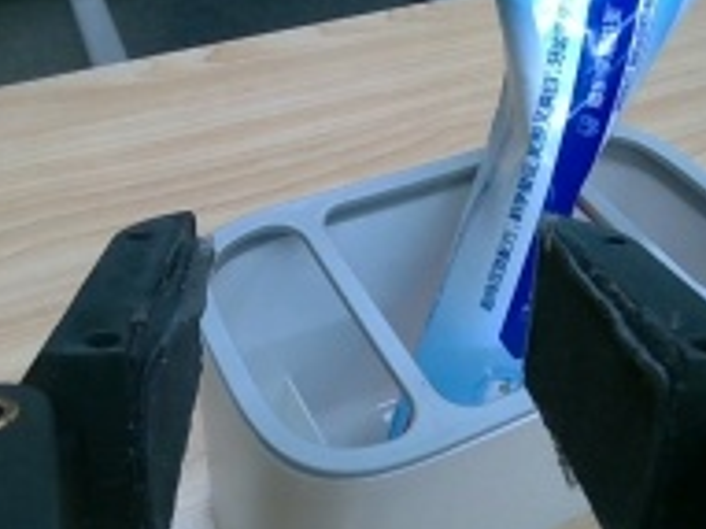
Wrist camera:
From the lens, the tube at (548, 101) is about 187 millimetres away.
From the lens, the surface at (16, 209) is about 350 millimetres away.
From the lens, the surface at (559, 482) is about 231 millimetres away.
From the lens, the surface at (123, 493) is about 75 millimetres away.
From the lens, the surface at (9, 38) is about 1516 millimetres away.
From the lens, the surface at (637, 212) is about 250 millimetres away.
